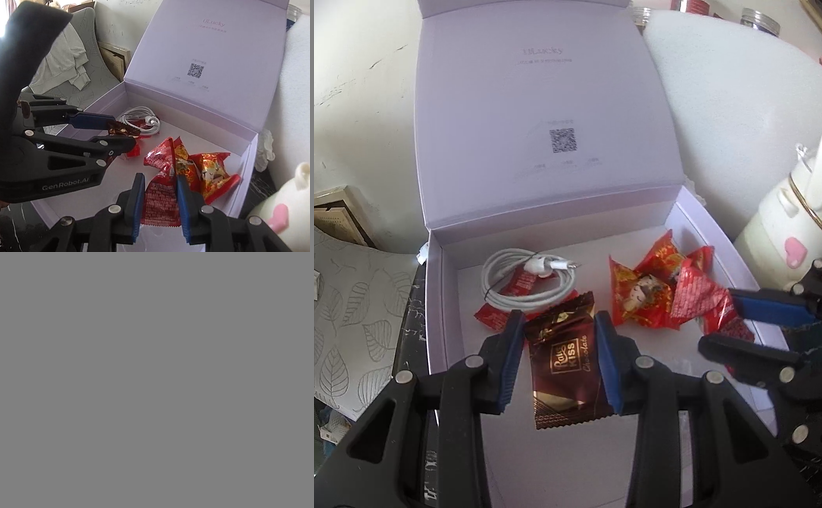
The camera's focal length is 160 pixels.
Distance of the red packet @ column 162, row 200 relative to the dark desk @ column 261, row 182? Give it in centimetres. Tell me briefly.
=> About 17.0 centimeters apart.
what is distance of the spot at column 173, row 241 to the camera
Give it in centimetres. Answer in a sentence.
=> It's about 14.4 centimeters away.
The spot at column 94, row 211 from the spot at column 66, row 112, distance? Give it in centimetres. Tell me briefly.
=> Best guess: 12.3 centimeters.
How far does the camera sit from the dark desk @ column 261, row 182? Give it in centimetres. Answer in a sentence.
=> That's 18.5 centimeters.
